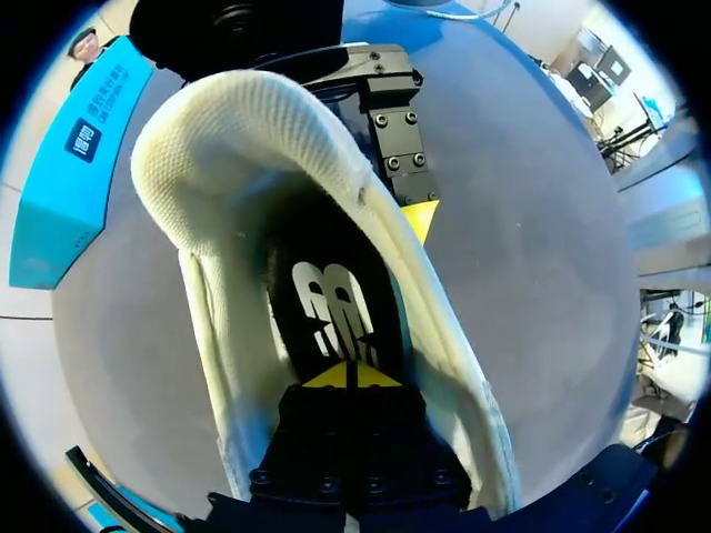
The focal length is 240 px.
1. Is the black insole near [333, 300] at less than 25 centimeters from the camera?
yes
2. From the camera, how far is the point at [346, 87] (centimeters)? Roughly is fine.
The depth of the point at [346, 87] is 8 centimeters.
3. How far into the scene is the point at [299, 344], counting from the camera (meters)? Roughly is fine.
From the viewpoint of this photo, the point at [299, 344] is 0.11 meters away.
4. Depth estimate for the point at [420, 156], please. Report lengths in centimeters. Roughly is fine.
The distance between the lens and the point at [420, 156] is 9 centimeters.
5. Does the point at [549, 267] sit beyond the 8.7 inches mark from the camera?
no
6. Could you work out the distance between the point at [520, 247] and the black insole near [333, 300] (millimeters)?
As the crow flies, the point at [520, 247] to the black insole near [333, 300] is 140 millimeters.
